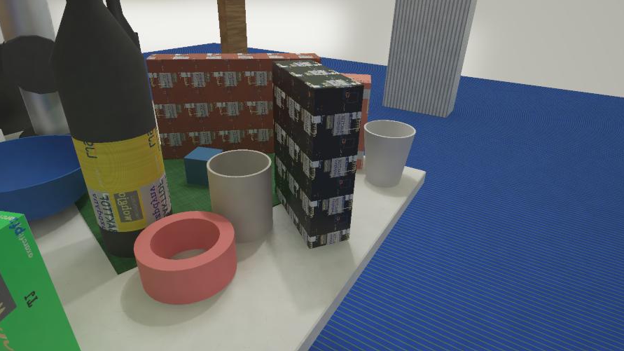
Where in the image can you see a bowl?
(38,168)

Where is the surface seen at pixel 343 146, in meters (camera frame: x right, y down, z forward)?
(0.037, -0.034, 0.418)

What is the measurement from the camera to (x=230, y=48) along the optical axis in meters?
1.998

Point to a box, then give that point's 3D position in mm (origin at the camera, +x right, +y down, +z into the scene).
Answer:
(316, 147), at (5, -32, 404)

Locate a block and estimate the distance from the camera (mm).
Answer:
(199,164), 593 mm

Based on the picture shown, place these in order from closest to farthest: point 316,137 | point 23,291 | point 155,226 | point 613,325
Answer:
point 23,291 → point 316,137 → point 155,226 → point 613,325

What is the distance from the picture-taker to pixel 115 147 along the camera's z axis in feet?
1.249

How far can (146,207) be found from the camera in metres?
0.427

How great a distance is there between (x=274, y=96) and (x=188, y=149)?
0.270 meters

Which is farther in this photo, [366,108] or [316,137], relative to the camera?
[366,108]

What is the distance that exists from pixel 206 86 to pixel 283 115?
0.779 ft

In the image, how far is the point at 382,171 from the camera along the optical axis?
611mm

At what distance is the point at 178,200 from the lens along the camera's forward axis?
56.9cm

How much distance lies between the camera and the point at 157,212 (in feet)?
1.451

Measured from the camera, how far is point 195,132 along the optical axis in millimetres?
682

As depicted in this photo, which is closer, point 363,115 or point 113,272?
point 113,272

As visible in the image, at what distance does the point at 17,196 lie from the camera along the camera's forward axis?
44.1cm

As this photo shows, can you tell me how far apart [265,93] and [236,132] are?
95 mm

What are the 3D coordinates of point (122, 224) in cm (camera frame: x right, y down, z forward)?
(-22.4, 5.8, 42.3)

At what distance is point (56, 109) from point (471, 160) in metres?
2.156
